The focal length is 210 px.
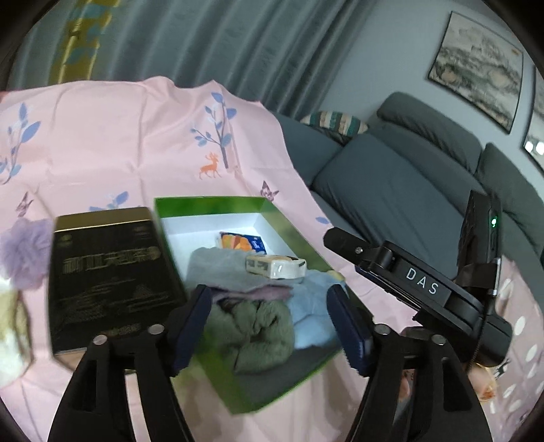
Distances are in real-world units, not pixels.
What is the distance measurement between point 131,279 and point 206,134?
0.456 meters

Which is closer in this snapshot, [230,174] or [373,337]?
[373,337]

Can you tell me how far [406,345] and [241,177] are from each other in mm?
491

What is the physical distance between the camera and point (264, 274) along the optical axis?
0.808 feet

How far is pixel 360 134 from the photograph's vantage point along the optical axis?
2.551ft

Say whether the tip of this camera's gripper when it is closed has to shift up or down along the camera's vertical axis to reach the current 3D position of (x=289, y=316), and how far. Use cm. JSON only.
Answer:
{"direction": "down", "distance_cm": 4.8}

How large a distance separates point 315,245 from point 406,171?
528mm

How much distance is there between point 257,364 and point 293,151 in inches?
28.57

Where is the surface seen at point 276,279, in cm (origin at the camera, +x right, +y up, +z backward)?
(0.8, -5.4, -23.6)

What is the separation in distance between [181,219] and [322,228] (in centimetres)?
37.6

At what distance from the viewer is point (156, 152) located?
42.1 cm

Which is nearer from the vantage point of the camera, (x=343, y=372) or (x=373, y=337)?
(x=373, y=337)

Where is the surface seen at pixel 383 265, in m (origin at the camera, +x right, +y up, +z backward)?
(0.063, -0.018, -0.102)

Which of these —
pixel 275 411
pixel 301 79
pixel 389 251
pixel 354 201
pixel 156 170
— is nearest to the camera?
pixel 389 251

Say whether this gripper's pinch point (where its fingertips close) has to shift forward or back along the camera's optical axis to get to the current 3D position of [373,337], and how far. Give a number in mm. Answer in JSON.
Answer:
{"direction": "back", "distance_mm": 60}

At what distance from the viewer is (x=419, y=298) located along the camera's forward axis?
0.088 m

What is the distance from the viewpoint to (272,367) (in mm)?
192

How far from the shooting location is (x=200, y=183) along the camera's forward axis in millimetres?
447

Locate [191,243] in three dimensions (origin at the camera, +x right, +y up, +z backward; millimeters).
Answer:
(-121, -17, -310)

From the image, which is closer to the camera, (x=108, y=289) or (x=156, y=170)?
(x=108, y=289)

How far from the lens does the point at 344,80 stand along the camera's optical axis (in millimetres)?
1051

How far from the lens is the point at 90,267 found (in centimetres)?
12.1

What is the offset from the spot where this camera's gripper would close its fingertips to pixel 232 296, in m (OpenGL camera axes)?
(-0.035, -0.025, -0.057)

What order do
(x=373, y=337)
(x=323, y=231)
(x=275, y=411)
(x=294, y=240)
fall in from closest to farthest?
(x=373, y=337)
(x=275, y=411)
(x=294, y=240)
(x=323, y=231)

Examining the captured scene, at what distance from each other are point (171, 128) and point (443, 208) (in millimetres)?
915

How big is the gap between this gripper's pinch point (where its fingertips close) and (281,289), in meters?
0.083

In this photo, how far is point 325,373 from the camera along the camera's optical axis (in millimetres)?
225
